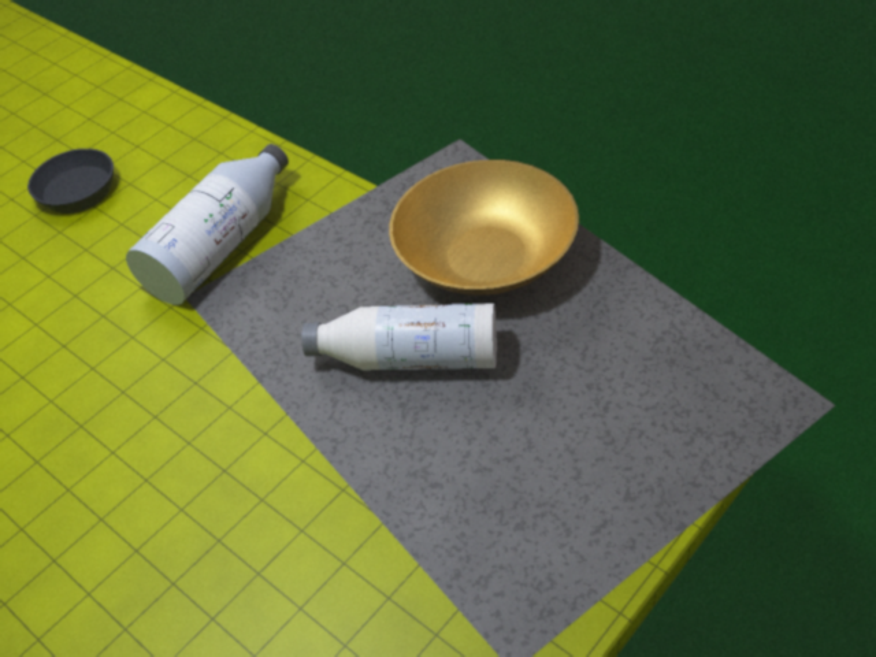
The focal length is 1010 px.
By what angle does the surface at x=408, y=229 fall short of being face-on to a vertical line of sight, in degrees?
53
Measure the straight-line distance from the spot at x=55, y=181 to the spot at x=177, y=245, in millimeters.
271
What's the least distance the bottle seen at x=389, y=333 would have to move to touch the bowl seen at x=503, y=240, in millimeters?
15
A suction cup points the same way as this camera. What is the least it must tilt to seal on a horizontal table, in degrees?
42
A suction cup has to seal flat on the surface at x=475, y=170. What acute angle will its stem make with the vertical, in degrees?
61
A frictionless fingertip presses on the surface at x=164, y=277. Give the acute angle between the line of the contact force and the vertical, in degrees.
89
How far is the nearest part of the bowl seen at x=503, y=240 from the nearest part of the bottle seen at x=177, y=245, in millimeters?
138
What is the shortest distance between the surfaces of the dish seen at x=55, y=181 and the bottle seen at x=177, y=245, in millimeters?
126
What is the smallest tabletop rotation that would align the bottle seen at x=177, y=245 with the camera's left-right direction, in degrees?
60
